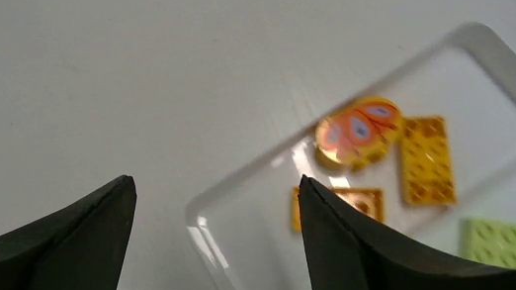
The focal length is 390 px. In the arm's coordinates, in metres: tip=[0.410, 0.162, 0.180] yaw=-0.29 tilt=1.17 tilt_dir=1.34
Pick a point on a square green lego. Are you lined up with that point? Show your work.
Square green lego: pixel (494, 243)
Going straight down, the gripper lands at: (250, 222)
Gap right in the picture ≈ 0.165 m
Gap up in the picture ≈ -0.017 m
Picture right, in the arm's axes = (cos(yaw), sin(yaw)) = (cos(-0.29), sin(-0.29)) = (0.958, -0.286)
Picture up, in the arm's axes = (-sin(yaw), cos(yaw)) = (0.286, 0.958)
Move = gap right × picture right + gap up × picture up = 0.165 × (0.958, -0.286) + (-0.017) × (0.286, 0.958) = (0.153, -0.063) m
Target = tip + move = (0.410, 0.162) + (0.153, -0.063) = (0.563, 0.099) m
Distance to move = √(0.153² + (-0.063)²) = 0.165 m
Lined up (within 0.02 m)? 0.165 ≥ 0.02, so no
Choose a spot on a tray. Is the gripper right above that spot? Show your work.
Tray: pixel (468, 78)
Going straight down, the gripper lands at: (250, 222)
Gap right in the picture ≈ 0.173 m
Gap up in the picture ≈ 0.110 m
Picture right, in the arm's axes = (cos(yaw), sin(yaw)) = (cos(-0.29), sin(-0.29)) = (0.958, -0.286)
Picture up, in the arm's axes = (-sin(yaw), cos(yaw)) = (0.286, 0.958)
Move = gap right × picture right + gap up × picture up = 0.173 × (0.958, -0.286) + 0.110 × (0.286, 0.958) = (0.197, 0.056) m
Target = tip + move = (0.410, 0.162) + (0.197, 0.056) = (0.607, 0.218) m
Distance to move = √(0.197² + 0.056²) = 0.205 m
Lined up (within 0.02 m)? 0.205 ≥ 0.02, so no
